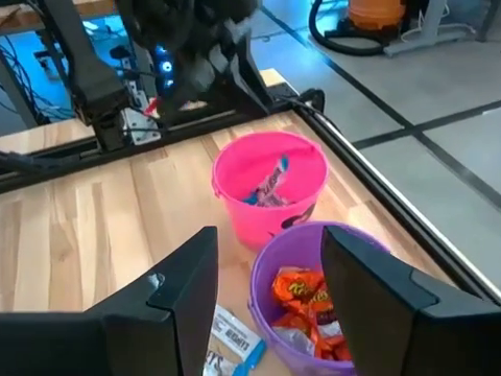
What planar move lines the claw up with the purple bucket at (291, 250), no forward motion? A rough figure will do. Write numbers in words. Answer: right: thirty-nine millimetres, then down: one hundred forty-two millimetres
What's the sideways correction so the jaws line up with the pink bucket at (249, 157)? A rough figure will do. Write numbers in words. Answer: left: six millimetres
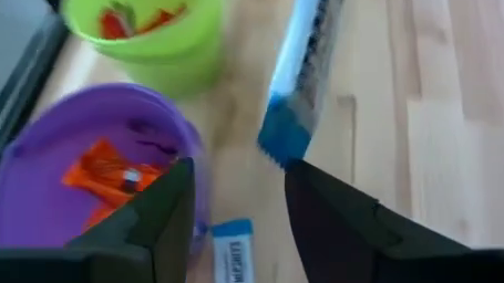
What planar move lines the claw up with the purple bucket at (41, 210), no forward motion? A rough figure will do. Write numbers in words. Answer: left: one hundred thirty-eight millimetres, then down: one hundred ten millimetres
